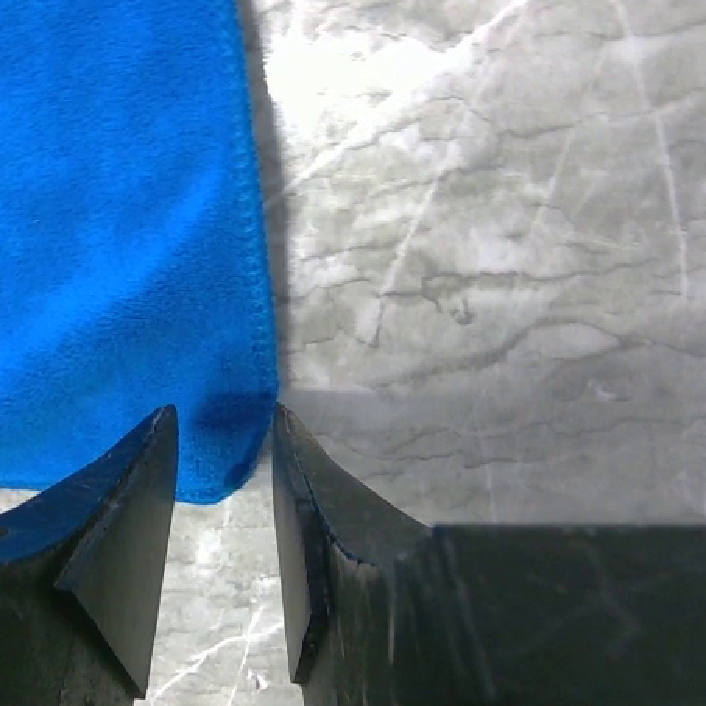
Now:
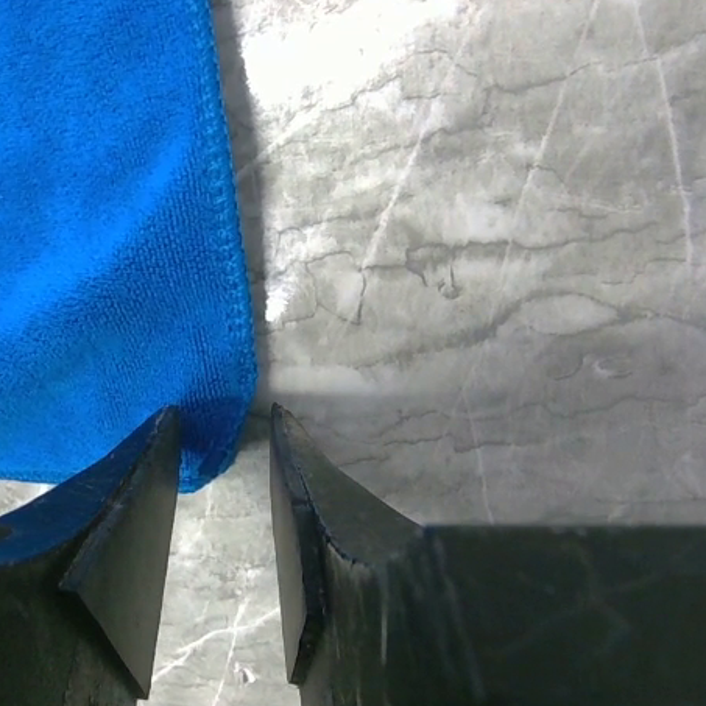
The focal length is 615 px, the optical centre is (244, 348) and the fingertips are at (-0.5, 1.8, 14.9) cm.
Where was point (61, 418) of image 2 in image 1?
[87, 431]
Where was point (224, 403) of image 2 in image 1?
[246, 419]
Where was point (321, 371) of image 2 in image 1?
[339, 390]
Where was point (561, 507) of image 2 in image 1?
[566, 520]
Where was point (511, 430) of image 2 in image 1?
[519, 448]
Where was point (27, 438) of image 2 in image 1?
[53, 450]
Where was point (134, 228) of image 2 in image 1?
[167, 254]
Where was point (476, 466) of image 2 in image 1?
[484, 482]
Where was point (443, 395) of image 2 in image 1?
[454, 414]
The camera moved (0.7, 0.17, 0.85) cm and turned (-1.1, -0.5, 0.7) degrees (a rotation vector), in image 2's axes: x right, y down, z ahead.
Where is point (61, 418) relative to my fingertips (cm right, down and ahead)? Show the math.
Match in image 1: (87, 431)
Lens distortion: small
Corrected for the turn = (87, 431) rotated by (1.1, 0.5, -0.7) degrees = (94, 421)
Shift in x = 94 - 61 = 33 px
Pixels from centre = 94 - 244 = -150 px
Depth = (focal length * move right - pixels from centre * move ahead) / shift = (615 * 0.7 - (-150) * 0.85) / 33 = (430.5 - (-127.5)) / 33 = 558 / 33 = 16.9 cm
Right of the camera = (x - centre x) * depth / focal length = (61 - 244) * 16.9 / 615 = -5.0 cm
Down from the camera = (y - centre y) * depth / focal length = (418 - 348) * 16.9 / 615 = 1.9 cm
Offset = (right, down, depth) - fingertips = (-5.0, 1.9, 16.9) - (-0.5, 1.8, 14.9) = (-4.5, 0.1, 2.0) cm
Between the fingers? maybe
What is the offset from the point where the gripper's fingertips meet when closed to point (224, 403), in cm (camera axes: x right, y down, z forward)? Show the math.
Match in image 1: (246, 419)
Lens distortion: small
Corrected for the turn = (246, 419) rotated by (1.1, 0.5, -0.7) degrees = (252, 407)
Shift in x = 252 - 224 = 28 px
Pixels from centre = 252 - 244 = 8 px
Depth = (focal length * move right - pixels from centre * move ahead) / shift = (615 * 0.7 - 8 * 0.85) / 28 = (430.5 - 6.8) / 28 = 423.7 / 28 = 15.1 cm
Right of the camera = (x - centre x) * depth / focal length = (224 - 244) * 15.1 / 615 = -0.5 cm
Down from the camera = (y - centre y) * depth / focal length = (403 - 348) * 15.1 / 615 = 1.4 cm
Offset = (right, down, depth) - fingertips = (-0.5, 1.4, 15.1) - (-0.5, 1.8, 14.9) = (0.0, -0.4, 0.2) cm
Between the fingers? maybe
